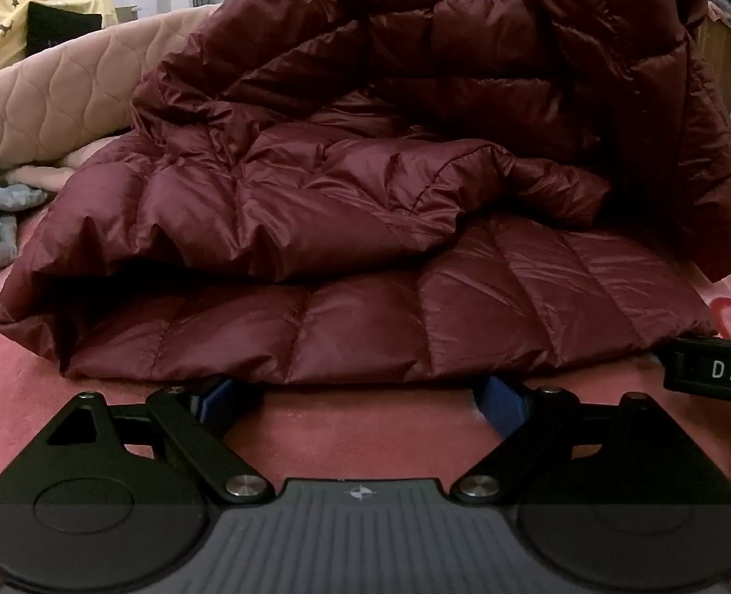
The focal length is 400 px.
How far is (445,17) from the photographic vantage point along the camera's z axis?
0.190m

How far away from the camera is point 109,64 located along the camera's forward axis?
27.0cm

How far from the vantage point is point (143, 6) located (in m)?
1.462

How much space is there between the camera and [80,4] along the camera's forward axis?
2.931ft

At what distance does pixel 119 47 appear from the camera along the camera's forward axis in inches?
10.48

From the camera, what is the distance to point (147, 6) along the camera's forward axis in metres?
1.490

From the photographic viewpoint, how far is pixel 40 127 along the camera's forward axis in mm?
264

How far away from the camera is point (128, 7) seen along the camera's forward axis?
1.316 meters
